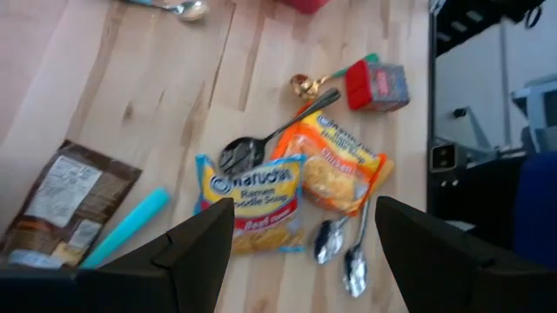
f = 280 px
Compared with the fingertips, the brown packet at pixel (83, 183) sits off to the side by 20.8 centimeters left.
Moving straight along its axis, the tool tip reaches the level of the brown packet at pixel (83, 183) after 15.7 centimeters.
The lateral move that lines the hand up with the dark spoon at pixel (242, 155) is 5.6 centimeters left.
For the fingertips to be even with the dark spoon at pixel (242, 155), the arm must advance 21.3 centimeters.
